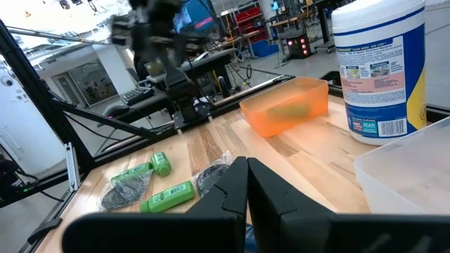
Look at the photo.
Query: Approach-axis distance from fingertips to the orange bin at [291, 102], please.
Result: ~14.3 in.
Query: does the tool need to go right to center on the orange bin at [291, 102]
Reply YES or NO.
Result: YES.
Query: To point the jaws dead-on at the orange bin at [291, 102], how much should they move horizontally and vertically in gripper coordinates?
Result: 4.9 in right / 2.4 in down.
